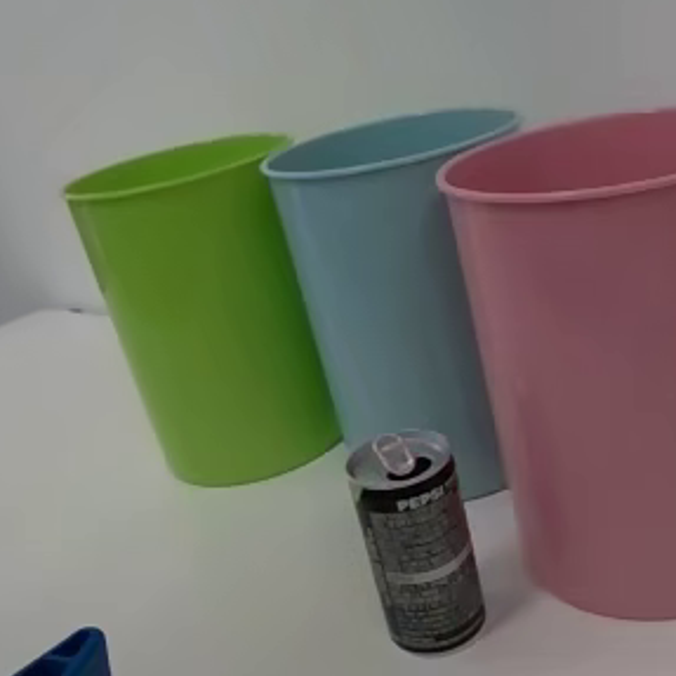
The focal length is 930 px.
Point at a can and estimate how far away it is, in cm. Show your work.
Pixel: (420, 542)
Endpoints: (391, 433), (446, 650)
Size in pixels = √((446 - 391)² + (650 - 433)²) = 224 px
Actual size ≈ 11.3 cm
Depth = focal length · actual size / size in pixels = 930 · 11.3 / 224 = 46.9 cm
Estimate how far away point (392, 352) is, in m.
0.560
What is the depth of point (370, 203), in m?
0.516
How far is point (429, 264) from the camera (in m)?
0.532
